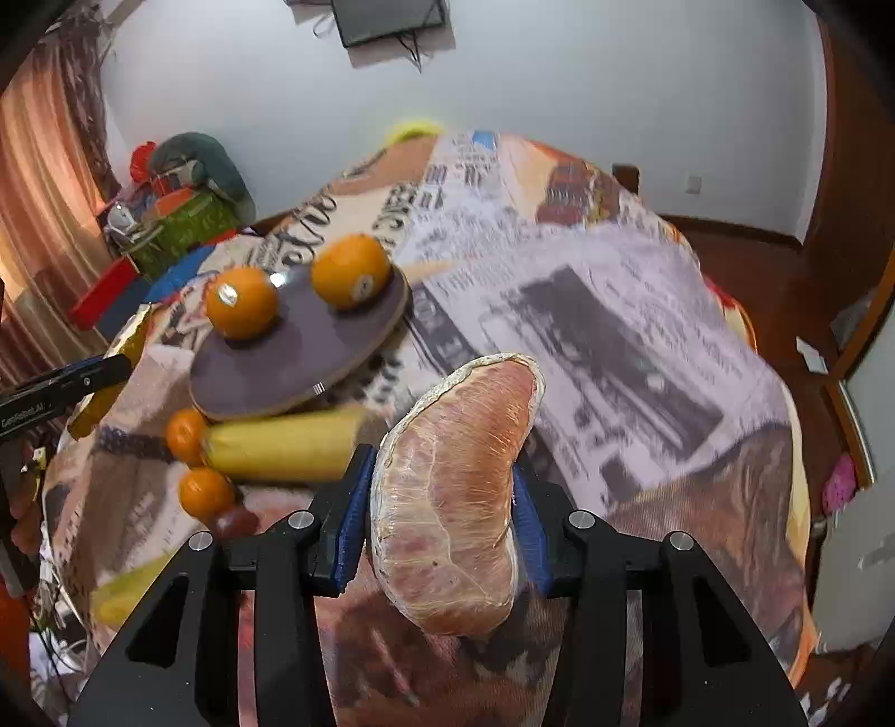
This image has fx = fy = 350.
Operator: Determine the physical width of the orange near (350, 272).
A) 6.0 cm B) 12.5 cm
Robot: A
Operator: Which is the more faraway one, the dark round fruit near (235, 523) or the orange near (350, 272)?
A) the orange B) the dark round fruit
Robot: A
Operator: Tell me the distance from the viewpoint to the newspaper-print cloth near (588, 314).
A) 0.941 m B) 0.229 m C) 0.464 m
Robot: B
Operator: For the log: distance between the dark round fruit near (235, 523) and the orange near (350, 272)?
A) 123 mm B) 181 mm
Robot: B
